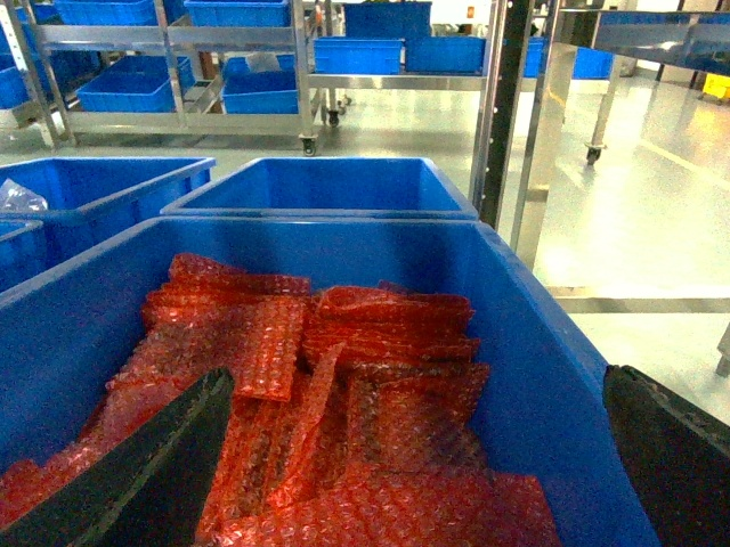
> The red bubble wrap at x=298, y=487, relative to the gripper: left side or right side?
Left, as far as I can tell.
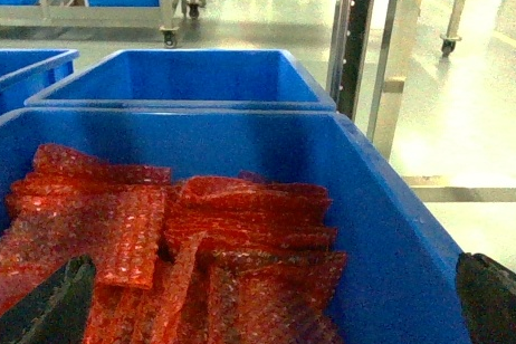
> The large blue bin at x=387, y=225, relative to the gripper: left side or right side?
Right, as far as I can tell.
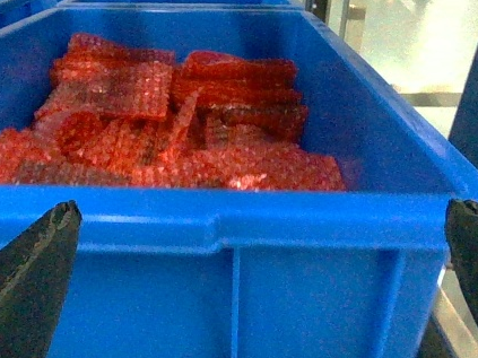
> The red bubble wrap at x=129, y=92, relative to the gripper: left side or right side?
Left, as far as I can tell.
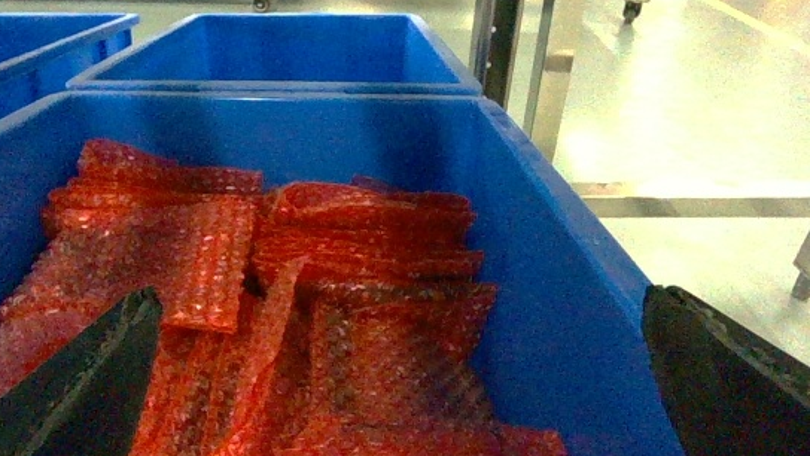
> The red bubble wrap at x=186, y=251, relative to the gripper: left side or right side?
Left, as far as I can tell.
